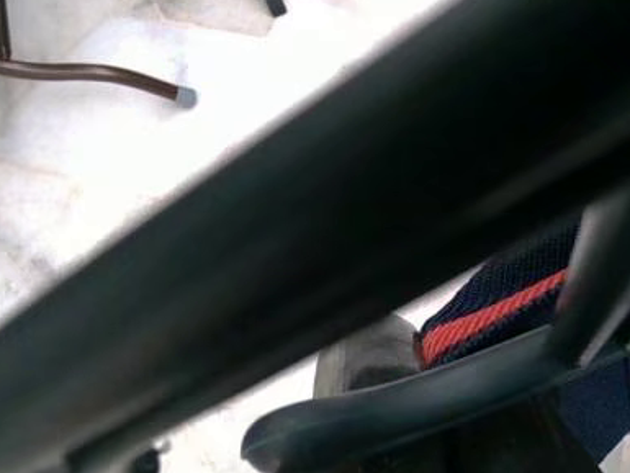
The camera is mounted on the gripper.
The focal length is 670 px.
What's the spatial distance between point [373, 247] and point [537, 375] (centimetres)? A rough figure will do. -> 3 cm.
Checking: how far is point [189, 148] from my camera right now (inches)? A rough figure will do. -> 34 in.
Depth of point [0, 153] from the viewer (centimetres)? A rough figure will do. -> 90 cm.
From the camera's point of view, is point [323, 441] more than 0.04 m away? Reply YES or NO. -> YES.
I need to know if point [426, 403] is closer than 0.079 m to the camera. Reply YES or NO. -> YES.
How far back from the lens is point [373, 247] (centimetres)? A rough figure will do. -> 5 cm.
